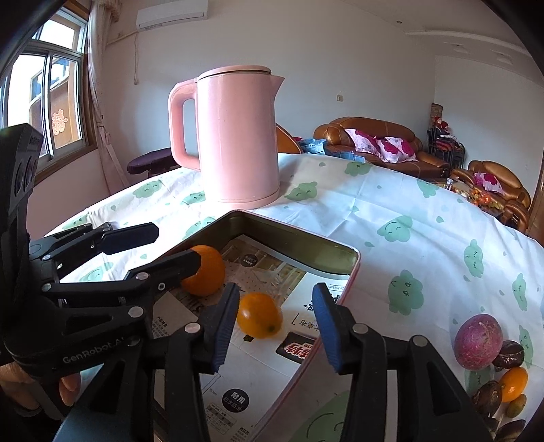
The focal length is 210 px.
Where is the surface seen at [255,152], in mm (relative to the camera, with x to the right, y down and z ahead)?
(-28, -123, 298)

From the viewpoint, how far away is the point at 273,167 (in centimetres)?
33.3

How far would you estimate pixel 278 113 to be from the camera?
221.3 centimetres

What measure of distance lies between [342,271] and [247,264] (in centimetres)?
10.0

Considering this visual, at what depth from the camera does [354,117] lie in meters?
2.336

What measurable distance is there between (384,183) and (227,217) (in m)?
0.264

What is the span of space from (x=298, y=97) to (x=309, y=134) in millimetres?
519

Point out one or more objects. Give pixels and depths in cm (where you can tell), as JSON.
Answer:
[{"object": "purple round fruit", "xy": [478, 341]}, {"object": "tin tray", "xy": [354, 269], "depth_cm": 15.2}, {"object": "tablecloth", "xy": [391, 204], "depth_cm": 29.6}]

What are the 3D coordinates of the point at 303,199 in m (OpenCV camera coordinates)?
(0.050, -0.060, 0.353)

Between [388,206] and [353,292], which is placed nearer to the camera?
[353,292]

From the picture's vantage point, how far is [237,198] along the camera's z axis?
0.323 meters

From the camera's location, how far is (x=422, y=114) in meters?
2.746

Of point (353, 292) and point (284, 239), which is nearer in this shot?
point (353, 292)

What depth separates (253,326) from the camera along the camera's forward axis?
14.0 centimetres

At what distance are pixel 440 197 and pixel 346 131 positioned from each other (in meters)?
2.341

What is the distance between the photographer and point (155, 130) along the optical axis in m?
1.819

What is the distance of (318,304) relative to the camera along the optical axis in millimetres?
101
